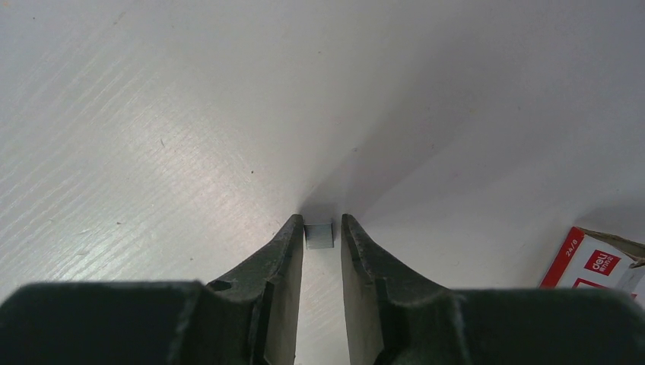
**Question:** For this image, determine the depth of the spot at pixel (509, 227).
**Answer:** 5.9 inches

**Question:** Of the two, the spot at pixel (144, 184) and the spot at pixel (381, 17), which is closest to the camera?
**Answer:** the spot at pixel (381, 17)

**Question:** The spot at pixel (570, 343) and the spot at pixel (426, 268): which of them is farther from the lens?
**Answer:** the spot at pixel (426, 268)

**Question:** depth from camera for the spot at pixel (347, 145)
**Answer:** 5.5 inches

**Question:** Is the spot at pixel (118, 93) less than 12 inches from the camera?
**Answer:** yes

